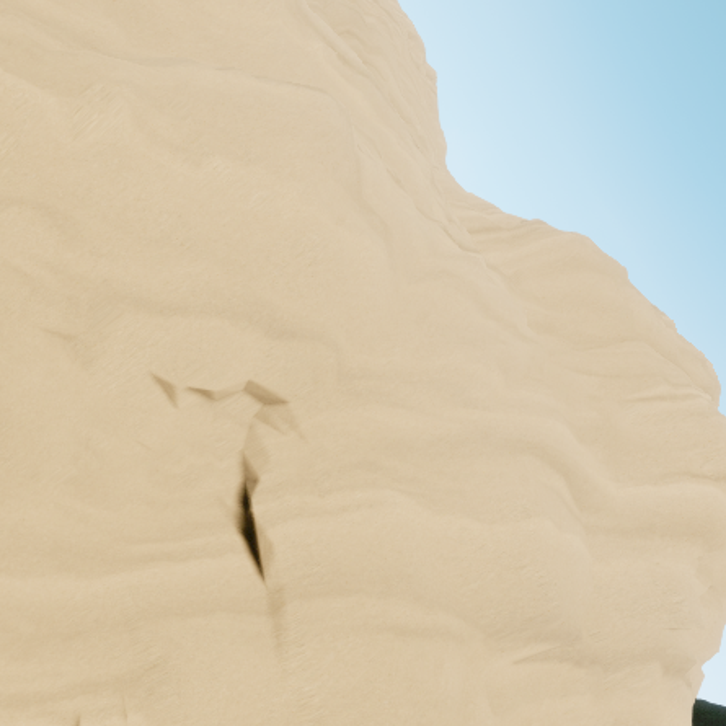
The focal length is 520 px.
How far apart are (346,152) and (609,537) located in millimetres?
6830

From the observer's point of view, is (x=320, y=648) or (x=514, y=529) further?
(x=514, y=529)

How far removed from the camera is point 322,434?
728 cm

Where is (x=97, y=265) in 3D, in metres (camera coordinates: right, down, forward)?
(-3.37, -1.23, 6.32)

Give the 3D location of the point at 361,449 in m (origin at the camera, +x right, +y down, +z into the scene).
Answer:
(-0.06, 1.20, 7.18)

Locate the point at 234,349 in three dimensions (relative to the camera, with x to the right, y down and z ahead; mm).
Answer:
(-1744, -165, 6824)

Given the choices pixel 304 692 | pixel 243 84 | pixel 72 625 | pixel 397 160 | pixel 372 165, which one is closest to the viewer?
pixel 304 692

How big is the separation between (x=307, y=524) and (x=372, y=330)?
2.99 metres

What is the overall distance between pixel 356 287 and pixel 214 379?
2415 mm

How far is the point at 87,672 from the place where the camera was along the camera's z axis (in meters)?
5.97

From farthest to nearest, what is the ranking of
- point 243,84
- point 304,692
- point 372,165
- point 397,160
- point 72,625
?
point 397,160 → point 372,165 → point 243,84 → point 72,625 → point 304,692

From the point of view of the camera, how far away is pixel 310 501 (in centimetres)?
675

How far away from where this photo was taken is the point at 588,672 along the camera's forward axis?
7341 millimetres

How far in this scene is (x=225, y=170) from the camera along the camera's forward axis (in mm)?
6762

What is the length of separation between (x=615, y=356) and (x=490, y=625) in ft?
18.4

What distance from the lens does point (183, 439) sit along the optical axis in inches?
292

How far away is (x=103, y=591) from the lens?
6.46m

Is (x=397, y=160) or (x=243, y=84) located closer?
(x=243, y=84)

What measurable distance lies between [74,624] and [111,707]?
1.18 meters

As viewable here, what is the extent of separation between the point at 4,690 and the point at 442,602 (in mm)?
5540

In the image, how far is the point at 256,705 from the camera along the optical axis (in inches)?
228

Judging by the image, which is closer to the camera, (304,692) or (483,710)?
(304,692)

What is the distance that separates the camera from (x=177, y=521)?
717 cm
